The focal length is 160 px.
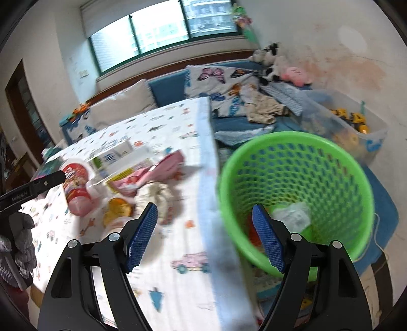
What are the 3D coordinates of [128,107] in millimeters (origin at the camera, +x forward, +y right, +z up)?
(1089, -611, 451)

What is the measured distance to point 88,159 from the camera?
0.275 m

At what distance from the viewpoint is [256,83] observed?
3.547 ft

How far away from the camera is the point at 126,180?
0.687 ft

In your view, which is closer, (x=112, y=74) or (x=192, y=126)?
(x=192, y=126)

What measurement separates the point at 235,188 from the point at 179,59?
189.2 centimetres

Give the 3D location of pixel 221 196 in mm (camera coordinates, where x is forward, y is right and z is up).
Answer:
(209, 22, -43)

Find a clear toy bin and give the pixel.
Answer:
(356, 127)

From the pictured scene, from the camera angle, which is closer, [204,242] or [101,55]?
[204,242]

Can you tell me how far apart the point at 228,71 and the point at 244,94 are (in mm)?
248

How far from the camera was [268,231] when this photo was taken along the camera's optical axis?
0.271 ft

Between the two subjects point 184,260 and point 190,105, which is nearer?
point 184,260

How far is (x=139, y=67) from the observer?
1.561 metres

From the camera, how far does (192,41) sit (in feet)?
4.919

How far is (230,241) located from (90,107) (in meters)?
1.519

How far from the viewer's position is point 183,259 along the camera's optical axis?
16.3 cm

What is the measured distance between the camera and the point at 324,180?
0.270m

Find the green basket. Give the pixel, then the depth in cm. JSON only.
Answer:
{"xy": [295, 142], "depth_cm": 28.2}

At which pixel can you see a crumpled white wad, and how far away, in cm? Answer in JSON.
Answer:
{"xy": [158, 196], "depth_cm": 19.8}

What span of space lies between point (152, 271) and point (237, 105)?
106.0 cm
